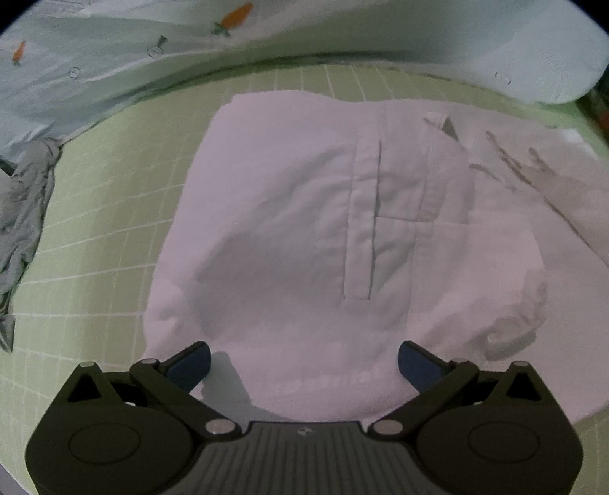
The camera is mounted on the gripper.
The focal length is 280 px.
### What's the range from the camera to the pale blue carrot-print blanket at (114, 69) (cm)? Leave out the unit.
30.9

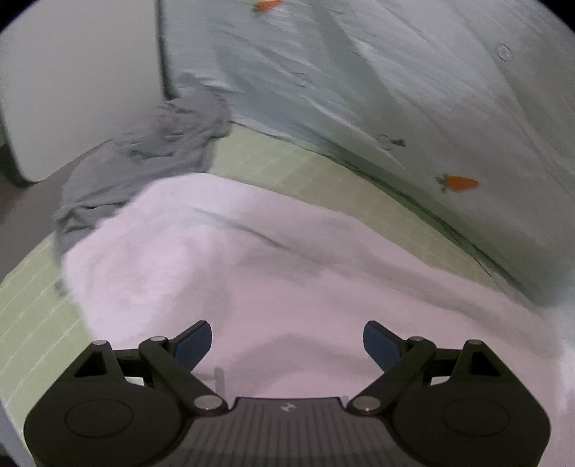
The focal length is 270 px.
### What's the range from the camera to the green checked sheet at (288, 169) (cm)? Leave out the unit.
43.9

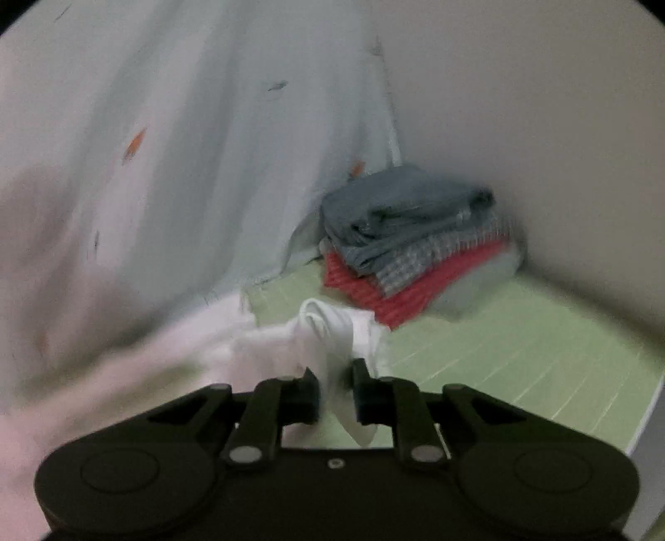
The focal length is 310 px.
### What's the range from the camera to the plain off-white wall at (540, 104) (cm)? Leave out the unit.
30.4

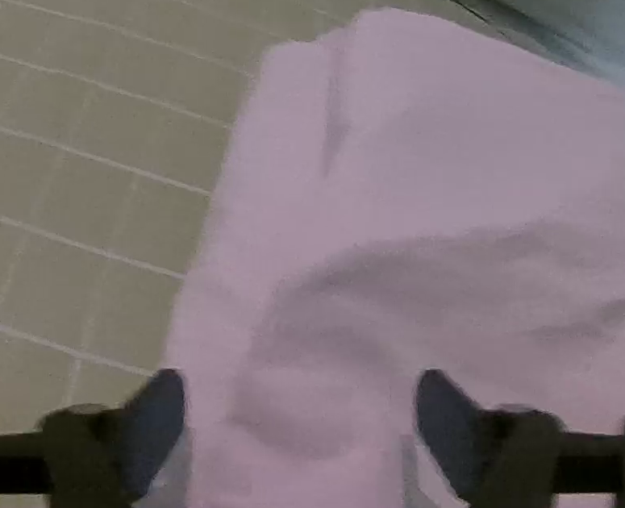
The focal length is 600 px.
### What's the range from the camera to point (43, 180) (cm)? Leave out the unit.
25.7

